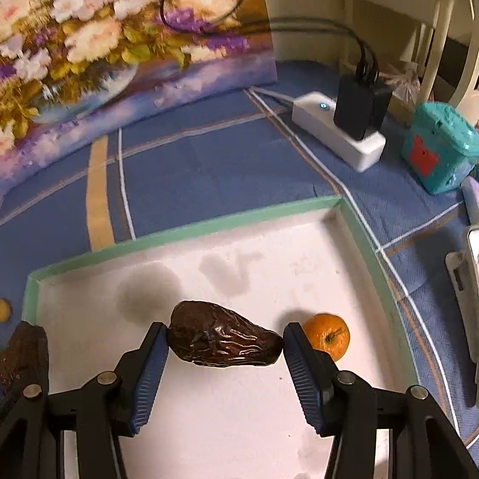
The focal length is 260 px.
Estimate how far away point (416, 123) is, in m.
0.194
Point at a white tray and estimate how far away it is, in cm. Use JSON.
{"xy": [225, 445], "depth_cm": 14.9}
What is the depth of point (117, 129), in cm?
32.0
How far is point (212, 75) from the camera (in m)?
0.301
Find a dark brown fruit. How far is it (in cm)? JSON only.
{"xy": [207, 334], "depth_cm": 10.9}
